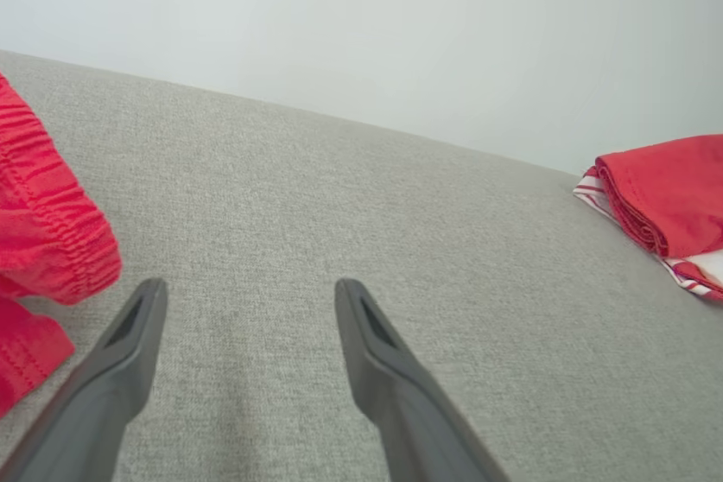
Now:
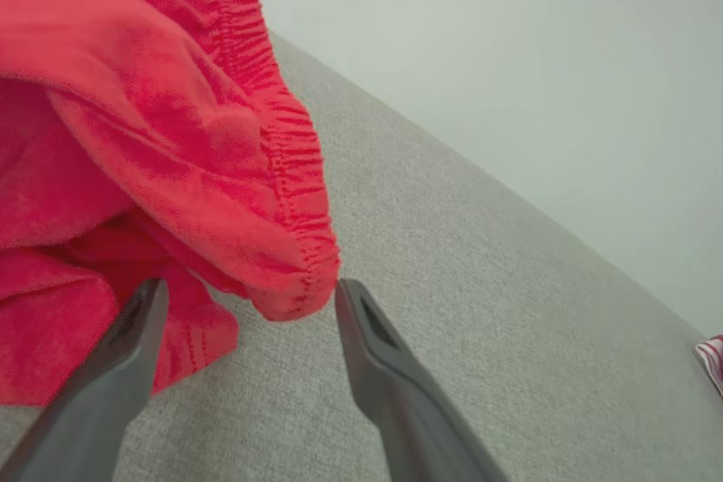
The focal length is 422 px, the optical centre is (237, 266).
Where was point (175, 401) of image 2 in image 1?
[22, 420]
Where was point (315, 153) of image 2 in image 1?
[39, 135]
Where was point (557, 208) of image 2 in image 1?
[418, 124]
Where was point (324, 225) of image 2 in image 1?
[74, 196]
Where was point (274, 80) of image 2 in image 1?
[3, 91]
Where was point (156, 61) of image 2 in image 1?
out of view
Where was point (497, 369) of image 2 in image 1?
[370, 273]
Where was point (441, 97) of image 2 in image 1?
[273, 67]
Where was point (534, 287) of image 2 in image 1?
[392, 192]
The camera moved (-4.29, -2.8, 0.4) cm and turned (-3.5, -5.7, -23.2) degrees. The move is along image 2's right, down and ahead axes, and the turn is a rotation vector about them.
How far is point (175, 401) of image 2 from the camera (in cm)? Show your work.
In image 1: (22, 420)
Lens distortion: small
Corrected for the turn = (22, 420) rotated by (3.5, 5.7, 23.2) degrees = (39, 303)
Parallax in x = 39 - 175 = -136 px
Pixels from centre = 39 - 237 = -198 px
Depth = (focal length * move right - pixels from centre * move ahead) / parallax = (422 * (-4.29) - (-198) * 0.4) / (-136) = (-1810.38 - (-79.2)) / (-136) = -1731.18 / (-136) = 12.7 cm
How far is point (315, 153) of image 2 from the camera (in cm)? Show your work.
In image 1: (39, 135)
Lens distortion: small
Corrected for the turn = (39, 135) rotated by (3.5, 5.7, 23.2) degrees = (154, 53)
Parallax in x = 154 - 315 = -161 px
Pixels from centre = 154 - 237 = -83 px
Depth = (focal length * move right - pixels from centre * move ahead) / parallax = (422 * (-4.29) - (-83) * 0.4) / (-161) = (-1810.38 - (-33.2)) / (-161) = -1777.18 / (-161) = 11.0 cm
